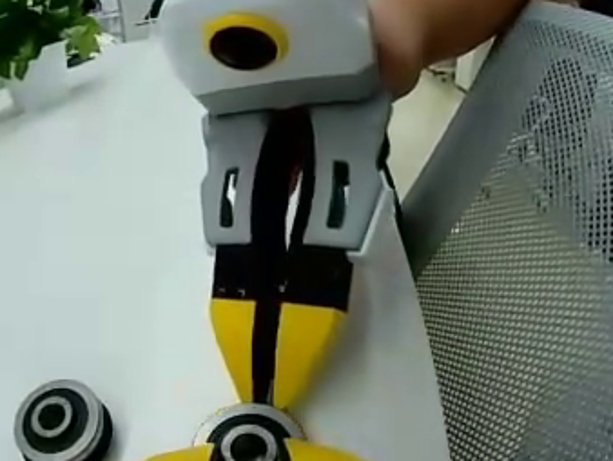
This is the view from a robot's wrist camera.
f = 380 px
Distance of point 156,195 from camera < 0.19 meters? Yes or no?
no
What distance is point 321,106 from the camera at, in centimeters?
14.9 centimeters
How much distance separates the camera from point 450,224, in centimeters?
25.1 centimeters
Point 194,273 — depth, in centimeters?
21.8 centimeters
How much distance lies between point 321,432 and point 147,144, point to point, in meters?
0.354 meters
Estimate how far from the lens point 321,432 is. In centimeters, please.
14.1 centimeters
